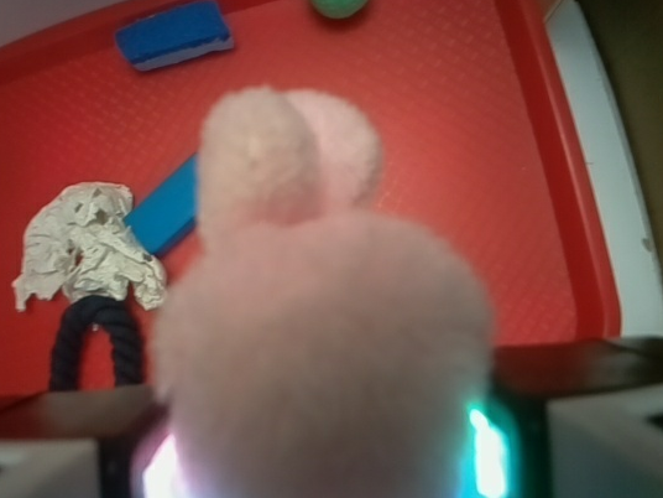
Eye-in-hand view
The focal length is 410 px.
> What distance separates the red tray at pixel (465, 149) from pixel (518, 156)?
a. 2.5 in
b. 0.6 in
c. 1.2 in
c. 1.2 in
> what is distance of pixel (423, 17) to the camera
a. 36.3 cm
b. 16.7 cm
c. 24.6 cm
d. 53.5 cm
c. 24.6 cm
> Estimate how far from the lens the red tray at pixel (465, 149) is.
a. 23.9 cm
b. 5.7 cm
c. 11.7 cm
a. 23.9 cm
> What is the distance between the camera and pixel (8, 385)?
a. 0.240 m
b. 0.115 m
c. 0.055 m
a. 0.240 m
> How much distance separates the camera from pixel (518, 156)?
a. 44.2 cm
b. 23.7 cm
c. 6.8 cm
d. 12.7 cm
b. 23.7 cm
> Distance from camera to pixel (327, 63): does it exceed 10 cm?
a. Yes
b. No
a. Yes
